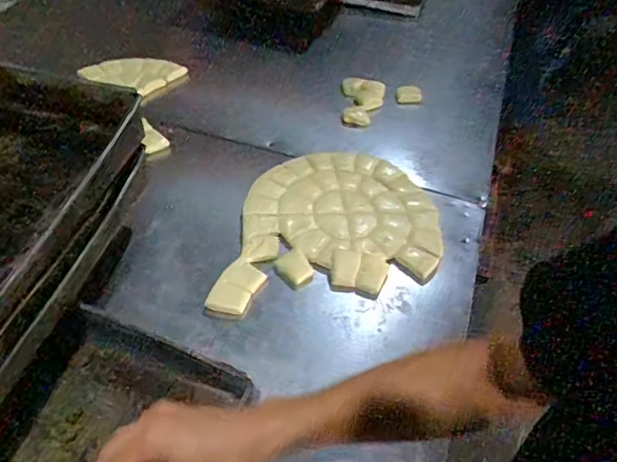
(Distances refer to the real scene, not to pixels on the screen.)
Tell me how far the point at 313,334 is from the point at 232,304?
11.5 centimetres

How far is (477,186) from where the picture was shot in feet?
2.996

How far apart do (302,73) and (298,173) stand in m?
0.369

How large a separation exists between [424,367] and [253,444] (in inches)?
6.34

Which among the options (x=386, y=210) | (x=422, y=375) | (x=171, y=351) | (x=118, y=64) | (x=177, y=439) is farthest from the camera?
(x=118, y=64)

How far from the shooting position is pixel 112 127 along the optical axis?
0.722m

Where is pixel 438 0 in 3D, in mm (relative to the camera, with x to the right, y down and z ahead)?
(195, -346, 795)

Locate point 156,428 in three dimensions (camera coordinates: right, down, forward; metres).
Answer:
(-0.117, 0.153, 0.410)

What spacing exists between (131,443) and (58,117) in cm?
47.7

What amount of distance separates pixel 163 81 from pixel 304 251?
54.1 centimetres

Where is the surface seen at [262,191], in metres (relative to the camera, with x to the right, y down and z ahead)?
(-0.075, -0.065, 0.858)

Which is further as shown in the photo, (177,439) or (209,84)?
(209,84)

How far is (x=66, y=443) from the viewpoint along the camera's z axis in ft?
1.937

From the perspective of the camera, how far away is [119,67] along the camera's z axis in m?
1.074

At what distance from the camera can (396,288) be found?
75.4 centimetres

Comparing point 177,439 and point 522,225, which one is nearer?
point 177,439

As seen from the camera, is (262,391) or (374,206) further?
(374,206)

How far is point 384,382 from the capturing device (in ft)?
1.501

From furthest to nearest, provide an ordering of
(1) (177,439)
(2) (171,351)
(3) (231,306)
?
(3) (231,306) → (2) (171,351) → (1) (177,439)

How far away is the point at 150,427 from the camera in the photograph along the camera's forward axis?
411 millimetres

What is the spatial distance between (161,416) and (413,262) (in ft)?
1.521

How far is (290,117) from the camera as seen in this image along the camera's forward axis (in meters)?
1.093

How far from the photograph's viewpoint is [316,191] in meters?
0.870
